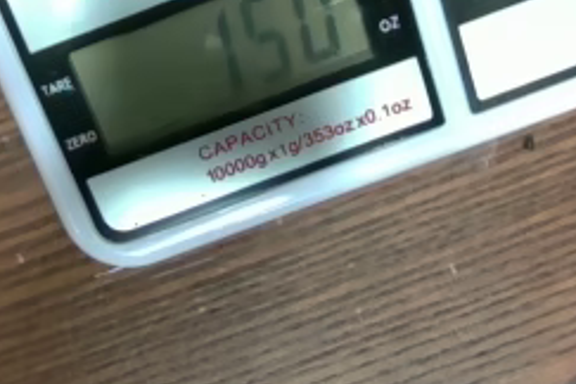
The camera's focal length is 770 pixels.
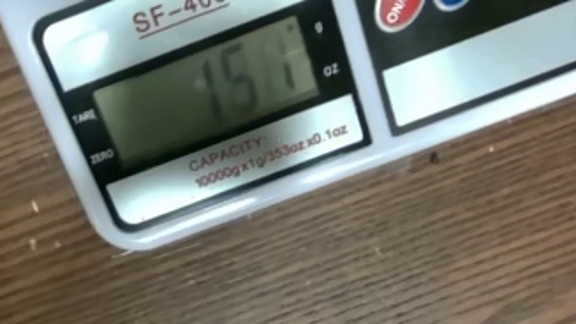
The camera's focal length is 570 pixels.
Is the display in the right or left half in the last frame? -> left
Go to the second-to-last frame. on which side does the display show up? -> left
